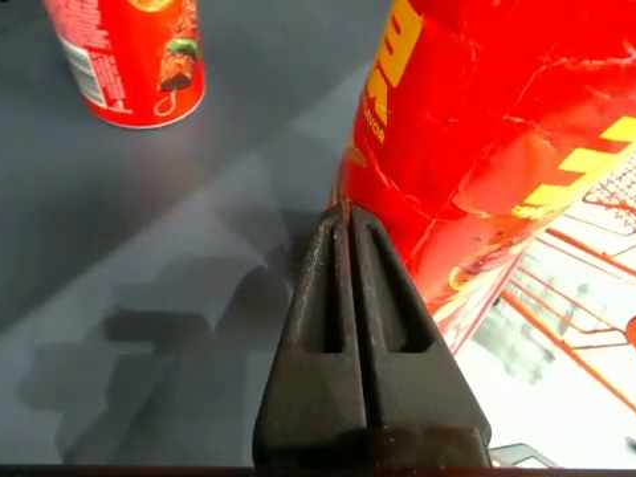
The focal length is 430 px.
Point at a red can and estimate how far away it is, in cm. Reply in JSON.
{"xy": [129, 39], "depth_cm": 18.4}
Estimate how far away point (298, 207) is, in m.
0.217
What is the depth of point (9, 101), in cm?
22.5
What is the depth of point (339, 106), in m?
0.258
